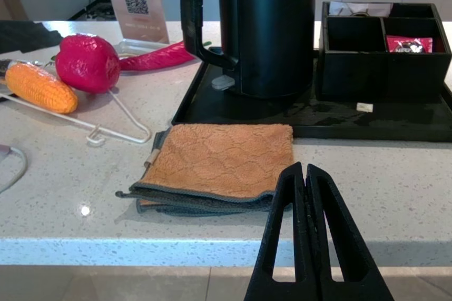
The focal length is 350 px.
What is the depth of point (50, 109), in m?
0.429
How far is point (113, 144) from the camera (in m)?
0.394
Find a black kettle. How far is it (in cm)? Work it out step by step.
Position in the image: (264, 58)
Edges: (186, 49), (312, 49)
Size in the image = 312 - 186 = 126 px
Actual size ≈ 16.7 cm
Distance = focal length · actual size / size in the image = 350 · 16.7 / 126 = 46.4 cm
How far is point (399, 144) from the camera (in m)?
0.406
